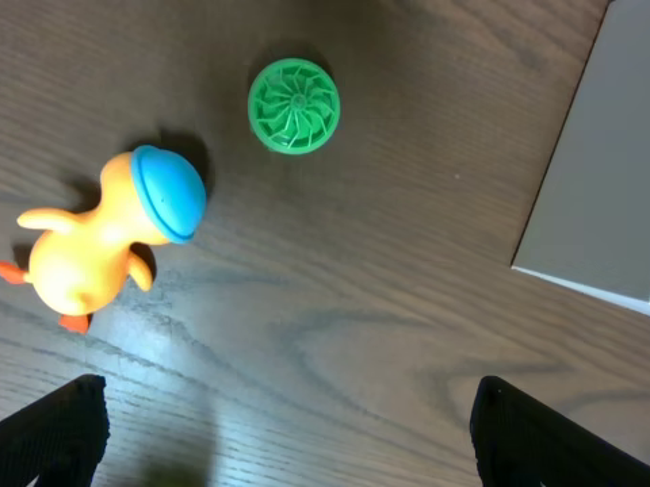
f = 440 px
Operator: If the gripper moves left in the camera's view, relative to the toy is it heading away from it or toward it?
Robot: toward it
Operator: Which direction, left or right, do you sweep the toy to get it closer to the gripper, as the camera sees it?
Robot: right
